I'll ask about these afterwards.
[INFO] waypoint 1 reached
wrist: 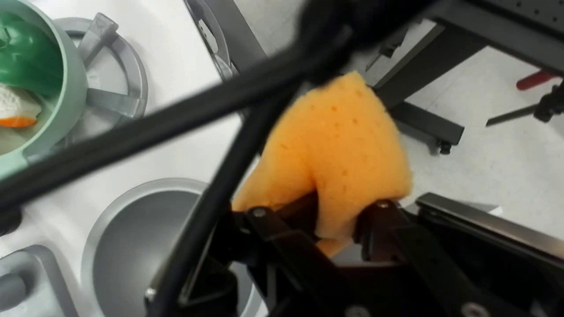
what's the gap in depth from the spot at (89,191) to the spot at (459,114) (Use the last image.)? 36.8 inches
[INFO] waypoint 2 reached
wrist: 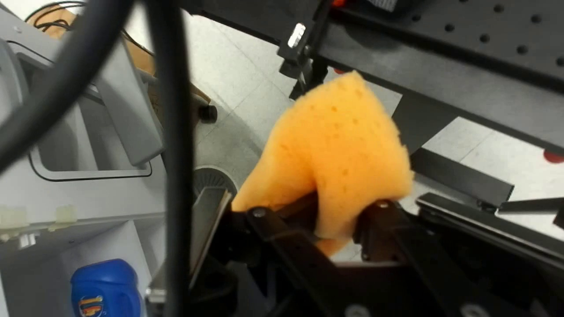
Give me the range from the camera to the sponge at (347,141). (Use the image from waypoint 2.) 4.8 inches
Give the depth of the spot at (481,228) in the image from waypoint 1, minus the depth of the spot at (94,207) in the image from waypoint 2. -10.2 inches
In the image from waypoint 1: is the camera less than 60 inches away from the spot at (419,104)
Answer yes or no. yes
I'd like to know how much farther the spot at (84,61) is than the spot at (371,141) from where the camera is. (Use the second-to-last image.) 6.1 inches
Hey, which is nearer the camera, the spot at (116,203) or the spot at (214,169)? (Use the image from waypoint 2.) the spot at (116,203)
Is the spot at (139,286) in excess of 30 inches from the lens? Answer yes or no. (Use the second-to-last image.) no
